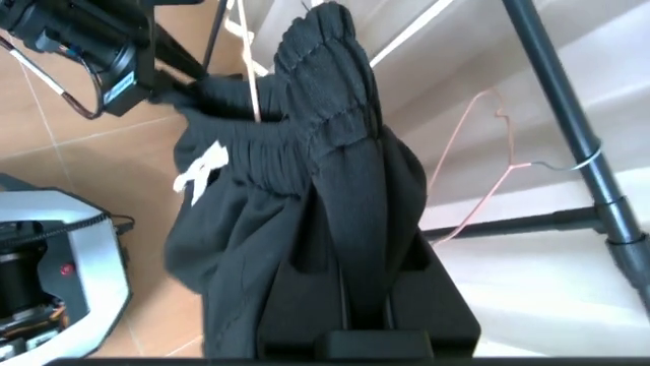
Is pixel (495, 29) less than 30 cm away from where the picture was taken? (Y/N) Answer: N.
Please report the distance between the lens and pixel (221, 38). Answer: About 141.2 cm.
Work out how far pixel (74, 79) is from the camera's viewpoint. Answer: About 117.9 cm.
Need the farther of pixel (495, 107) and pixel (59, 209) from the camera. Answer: Pixel (59, 209).
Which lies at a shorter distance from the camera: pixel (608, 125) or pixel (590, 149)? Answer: Pixel (590, 149).
